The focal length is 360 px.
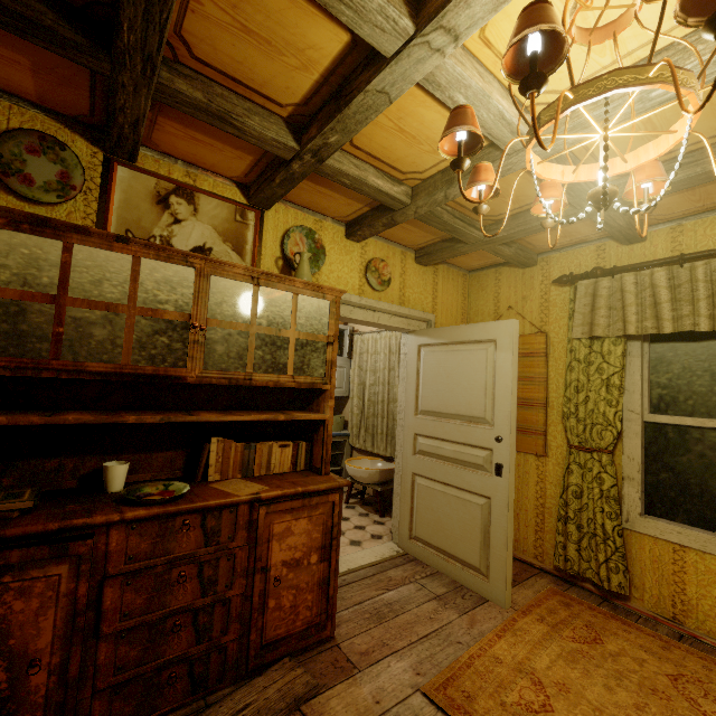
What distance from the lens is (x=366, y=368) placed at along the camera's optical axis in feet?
17.1

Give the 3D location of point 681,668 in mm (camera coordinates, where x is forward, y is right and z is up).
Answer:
(2105, 1905, -1826)

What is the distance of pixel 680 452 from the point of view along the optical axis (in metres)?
2.60

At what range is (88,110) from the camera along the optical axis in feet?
6.19

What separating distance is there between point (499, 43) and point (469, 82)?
0.52ft

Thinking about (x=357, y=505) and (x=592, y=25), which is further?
(x=357, y=505)

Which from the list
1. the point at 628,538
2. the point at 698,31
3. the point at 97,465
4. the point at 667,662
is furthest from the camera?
the point at 628,538

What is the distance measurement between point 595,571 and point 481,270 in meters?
2.92

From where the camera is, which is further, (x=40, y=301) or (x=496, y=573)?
(x=496, y=573)

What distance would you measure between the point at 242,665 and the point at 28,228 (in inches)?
90.6

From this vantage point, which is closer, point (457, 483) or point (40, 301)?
point (40, 301)

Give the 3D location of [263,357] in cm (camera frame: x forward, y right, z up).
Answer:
(212, -56, 0)

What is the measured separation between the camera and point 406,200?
241 cm

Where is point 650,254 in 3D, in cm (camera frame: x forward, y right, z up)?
(277, 226, 80)

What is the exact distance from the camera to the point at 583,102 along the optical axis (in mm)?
1025

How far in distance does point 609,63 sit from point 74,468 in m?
3.07

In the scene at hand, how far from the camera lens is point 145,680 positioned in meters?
1.62

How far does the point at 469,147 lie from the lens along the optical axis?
1301 mm

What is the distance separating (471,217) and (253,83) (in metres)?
1.81

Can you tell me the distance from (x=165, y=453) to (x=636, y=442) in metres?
3.31

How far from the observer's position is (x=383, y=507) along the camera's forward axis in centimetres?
429

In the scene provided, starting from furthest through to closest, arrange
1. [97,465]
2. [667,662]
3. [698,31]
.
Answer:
[667,662] → [97,465] → [698,31]

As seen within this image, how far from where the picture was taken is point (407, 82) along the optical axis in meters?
1.45
